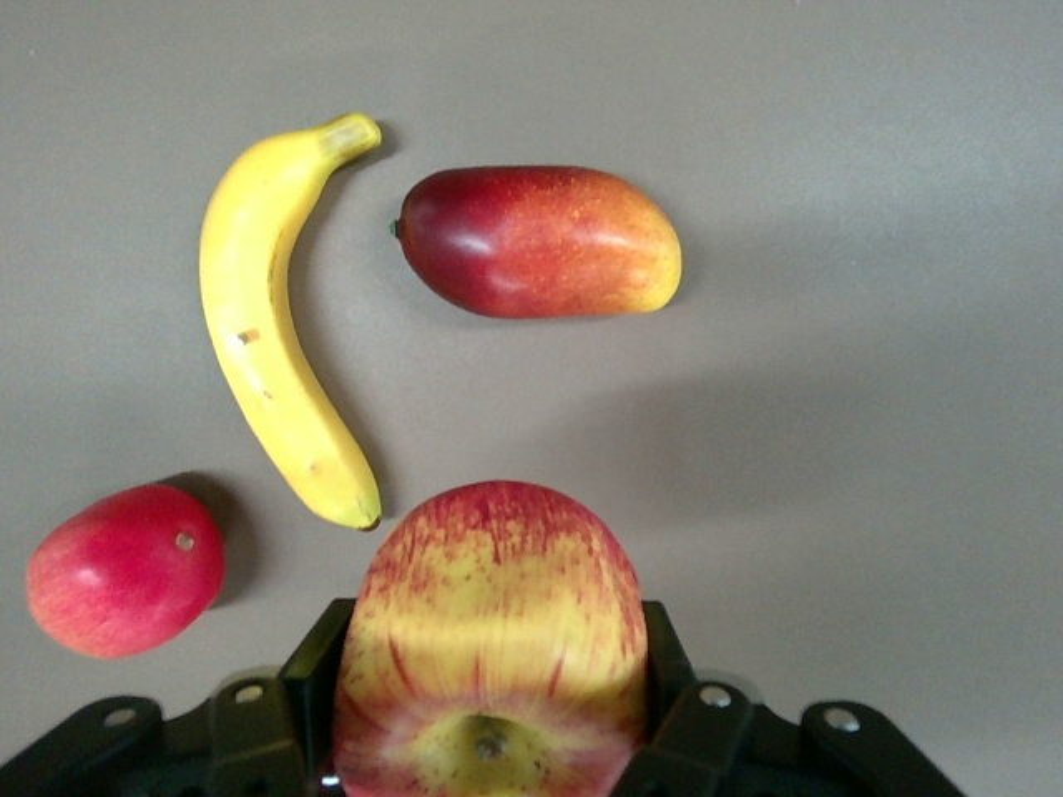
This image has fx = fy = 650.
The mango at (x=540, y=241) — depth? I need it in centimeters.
The mango at (x=540, y=241) sits about 25 centimeters away.

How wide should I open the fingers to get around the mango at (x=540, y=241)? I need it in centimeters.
Something like 6 centimeters.

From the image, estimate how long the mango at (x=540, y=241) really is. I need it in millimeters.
117 millimeters end to end.

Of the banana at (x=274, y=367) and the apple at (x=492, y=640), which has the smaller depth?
The closer one is the apple.

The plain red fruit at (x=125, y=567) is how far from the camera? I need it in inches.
I'd say 11 inches.

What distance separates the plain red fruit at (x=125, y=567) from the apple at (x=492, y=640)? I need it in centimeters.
24 centimeters

